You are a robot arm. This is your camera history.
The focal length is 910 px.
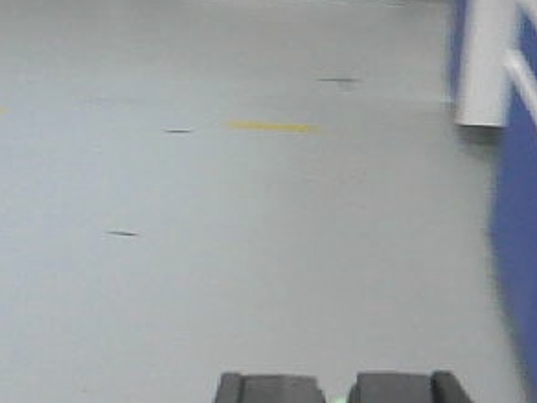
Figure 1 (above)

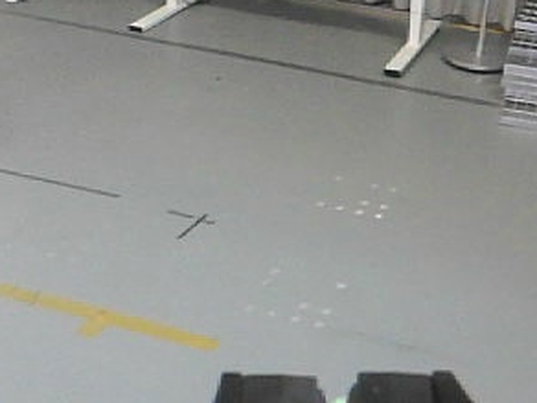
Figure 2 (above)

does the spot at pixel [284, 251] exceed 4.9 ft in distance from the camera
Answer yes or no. yes
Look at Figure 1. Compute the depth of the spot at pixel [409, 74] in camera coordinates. roughly 10.3 ft
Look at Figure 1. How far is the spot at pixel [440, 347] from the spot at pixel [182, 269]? roughly 2.0 ft
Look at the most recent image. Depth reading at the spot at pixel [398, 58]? roughly 10.5 ft
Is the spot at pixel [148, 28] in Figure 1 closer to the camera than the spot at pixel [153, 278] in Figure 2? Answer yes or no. no
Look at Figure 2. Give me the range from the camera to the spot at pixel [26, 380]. roughly 5.6 ft
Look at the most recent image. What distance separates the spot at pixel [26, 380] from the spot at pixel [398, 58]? roughly 6.4 ft
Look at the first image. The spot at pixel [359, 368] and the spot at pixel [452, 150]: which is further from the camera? the spot at pixel [452, 150]
